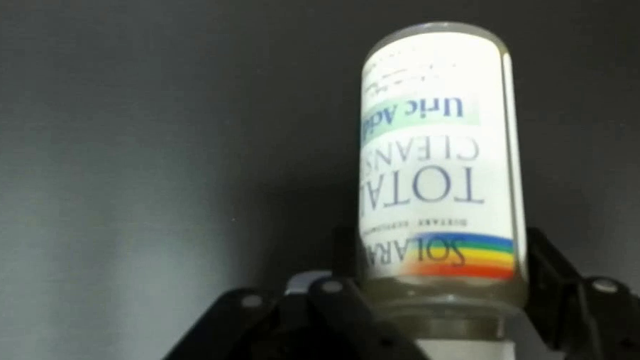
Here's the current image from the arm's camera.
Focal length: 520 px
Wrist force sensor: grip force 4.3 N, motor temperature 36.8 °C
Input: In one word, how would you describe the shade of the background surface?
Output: Dark
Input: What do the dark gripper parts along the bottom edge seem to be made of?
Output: Black plastic or metal
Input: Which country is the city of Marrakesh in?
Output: Morocco
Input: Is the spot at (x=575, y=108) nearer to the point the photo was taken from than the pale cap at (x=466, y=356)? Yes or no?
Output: No.
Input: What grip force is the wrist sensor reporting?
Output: The grip force is 4.3 N.
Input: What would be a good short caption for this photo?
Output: Upside-down Solaray supplement bottle by a gripper
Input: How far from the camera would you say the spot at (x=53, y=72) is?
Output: I'd estimate 0.199 m.
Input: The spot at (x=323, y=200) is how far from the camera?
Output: The depth is 0.194 m.
